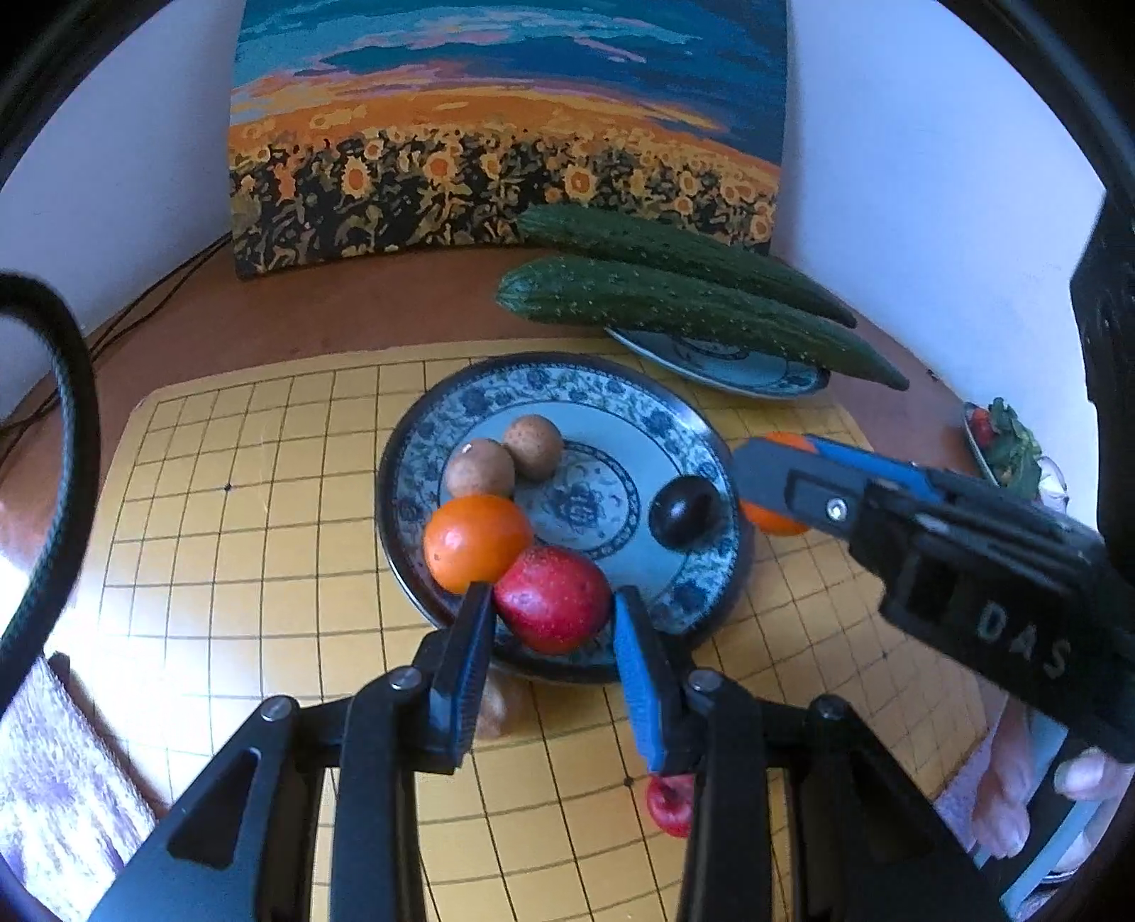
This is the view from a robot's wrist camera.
### If I tell you to grab whichever is farther right in the image, which do you take, the pale fruit at 494,703 or the dark plum?
the dark plum

### To keep the dark plum from colliding with the sunflower painting, which sideways direction in the image should it not be moved, left or right?
left

### Scanning the image like a line of English text, which would you come to first, the small red fruit at 669,806 or the sunflower painting?
the sunflower painting

### If you scatter-plot the objects' pixel coordinates on matplotlib's default y-up axes without inverting them, which of the dark plum or the pale fruit at 494,703 is plotted lower?
the dark plum

### After turning the image 90 degrees counterclockwise, is the small red fruit at 669,806 above or below the pale fruit at 494,703?
above

### Pulled directly away from the camera, would the red apple lead the way ahead of the sunflower painting?
no

